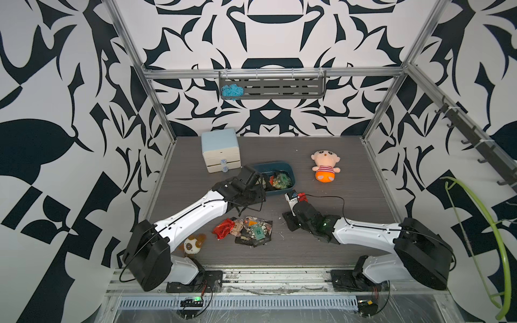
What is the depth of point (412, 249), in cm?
43.4
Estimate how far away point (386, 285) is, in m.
0.739
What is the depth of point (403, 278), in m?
0.523
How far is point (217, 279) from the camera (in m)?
0.755
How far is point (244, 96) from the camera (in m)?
0.951
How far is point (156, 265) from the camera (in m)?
0.401
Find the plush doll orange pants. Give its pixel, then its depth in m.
(326, 160), 1.023 m
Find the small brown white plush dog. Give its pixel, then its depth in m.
(191, 246), 0.803 m
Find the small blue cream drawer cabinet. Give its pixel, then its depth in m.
(220, 147), 0.967 m
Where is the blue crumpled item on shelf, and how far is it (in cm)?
(232, 90), 92.0 cm
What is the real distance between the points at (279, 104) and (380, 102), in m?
0.534
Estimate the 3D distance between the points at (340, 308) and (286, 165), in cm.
59.4
